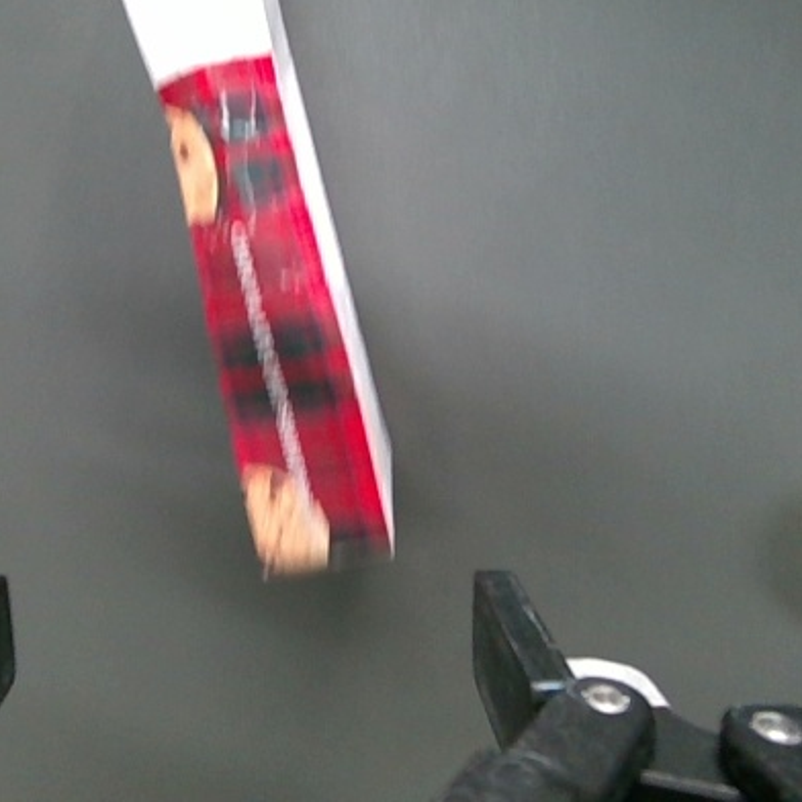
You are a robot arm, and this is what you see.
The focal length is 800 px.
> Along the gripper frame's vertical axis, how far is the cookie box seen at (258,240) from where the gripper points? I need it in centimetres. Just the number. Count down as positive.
-6.4
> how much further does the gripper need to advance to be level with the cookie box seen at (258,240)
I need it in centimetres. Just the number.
7.4
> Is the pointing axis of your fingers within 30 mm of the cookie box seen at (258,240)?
no
